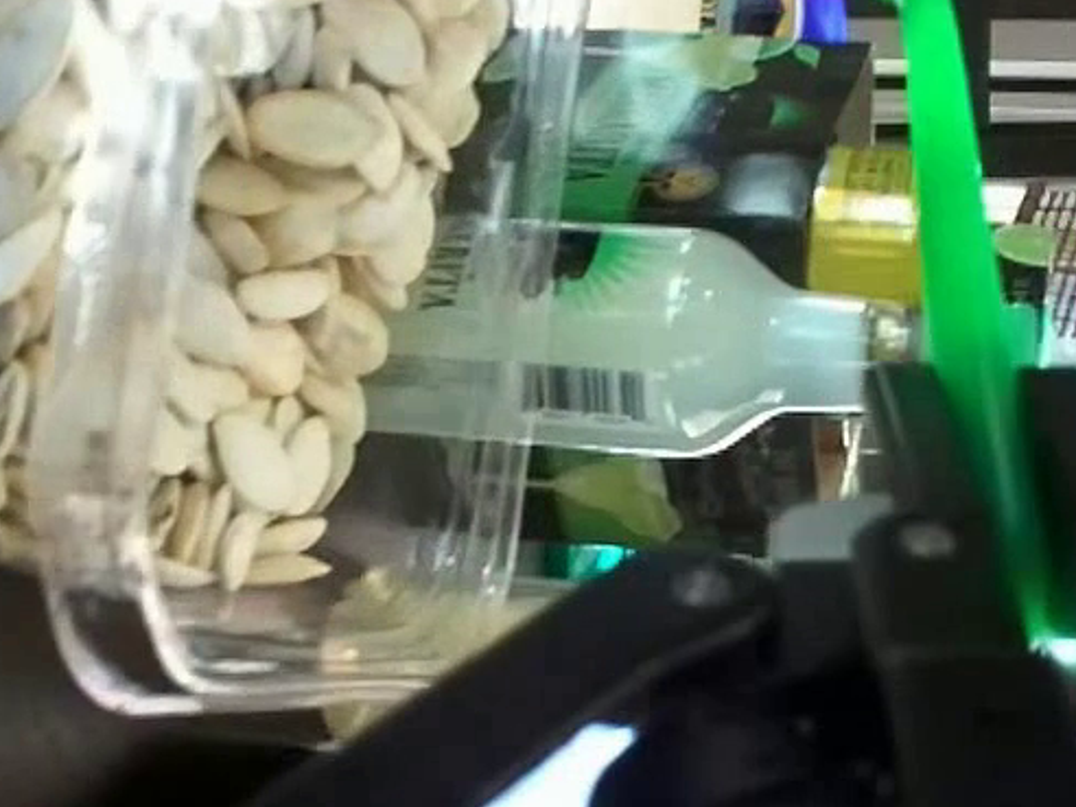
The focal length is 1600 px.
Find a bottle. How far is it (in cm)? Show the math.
Location: (689, 346)
Opposite edges: (394, 321), (885, 358)
Apparent span = sqrt((885 - 394)**2 + (358 - 321)**2) = 492 px
Real span ~ 9.7 cm
Depth = focal length * real span / apparent span = 1600 * 9.7 / 492 = 31.5 cm
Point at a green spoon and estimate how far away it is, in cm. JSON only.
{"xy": [991, 423], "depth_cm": 15.4}
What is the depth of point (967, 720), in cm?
9.7
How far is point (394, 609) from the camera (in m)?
0.284
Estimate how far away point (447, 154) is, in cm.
30.0
